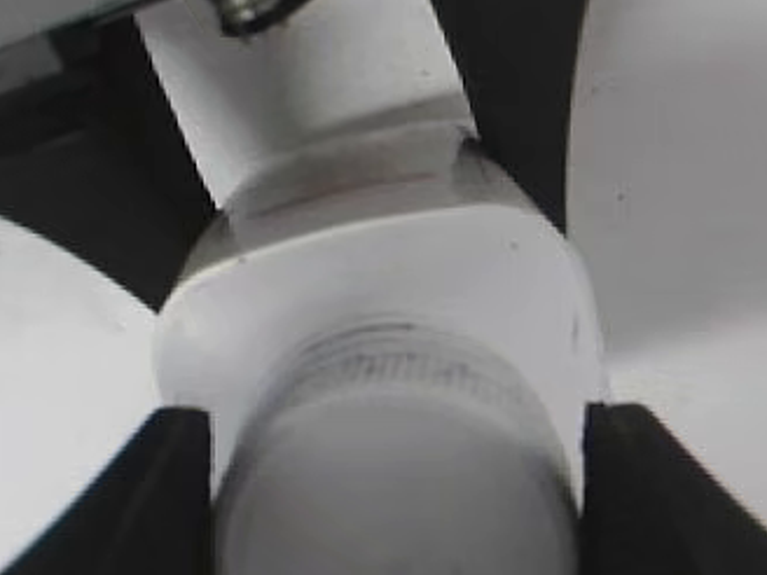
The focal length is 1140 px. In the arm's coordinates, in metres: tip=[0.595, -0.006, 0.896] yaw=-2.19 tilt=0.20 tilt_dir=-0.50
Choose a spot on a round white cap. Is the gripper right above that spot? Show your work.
Round white cap: pixel (389, 552)
Spot straight below the gripper: (401, 492)
Error right in the picture ≈ -0.001 m
Error up in the picture ≈ -0.003 m
Picture right, in the arm's axes = (cos(yaw), sin(yaw)) = (cos(-2.19), sin(-2.19)) = (-0.580, -0.814)
Picture up, in the arm's axes = (-sin(yaw), cos(yaw)) = (0.814, -0.580)
Move = error right × picture right + error up × picture up = -0.001 × (-0.580, -0.814) + (-0.003) × (0.814, -0.580) = (-0.002, 0.003) m
Target = tip + move = (0.595, -0.006) + (-0.002, 0.003) = (0.593, -0.003) m
Length of the move = √((-0.002)² + 0.003²) = 0.004 m
Lined up (within 0.02 m)? 0.004 < 0.02, so yes
